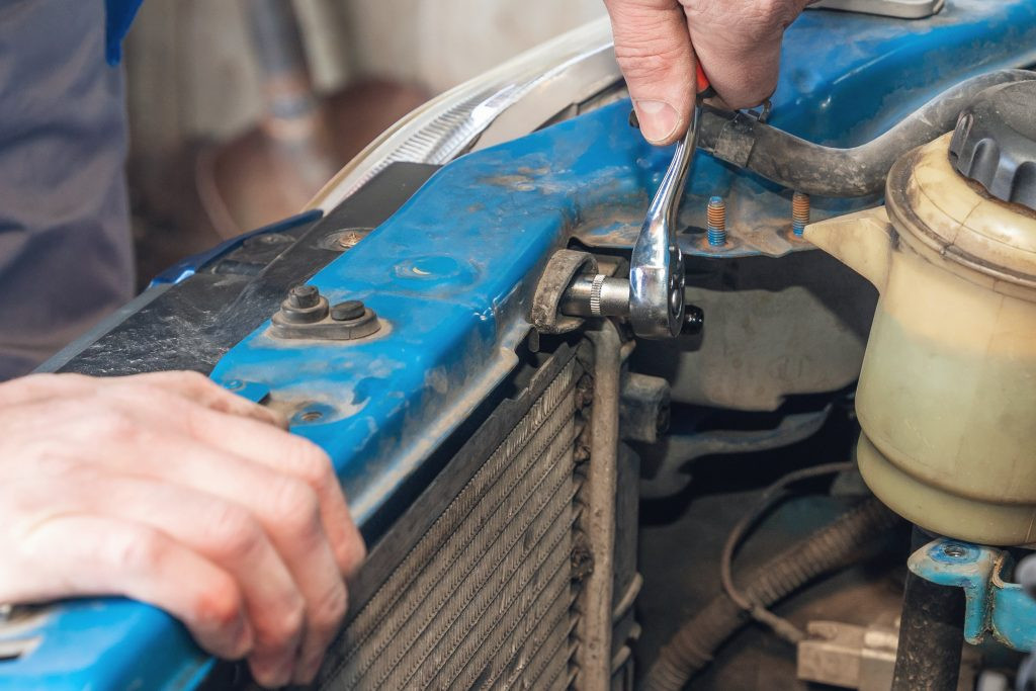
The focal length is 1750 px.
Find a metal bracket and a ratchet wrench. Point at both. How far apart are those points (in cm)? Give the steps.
Metal bracket: at (556, 290), depth ≈ 67.3 cm
Ratchet wrench: at (663, 243), depth ≈ 66.7 cm
Gap across the image ≈ 4.4 cm
Depth gap = 67.3 - 66.7 = 0.6 cm
Straight-line distance = √(gap across the image² + depth gap²) = √(4.4² + 0.6²) = 4.4 cm
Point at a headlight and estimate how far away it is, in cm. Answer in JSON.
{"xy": [490, 108], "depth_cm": 83.4}
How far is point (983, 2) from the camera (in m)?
0.846
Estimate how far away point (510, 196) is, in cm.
72.0
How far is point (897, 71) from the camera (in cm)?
79.0
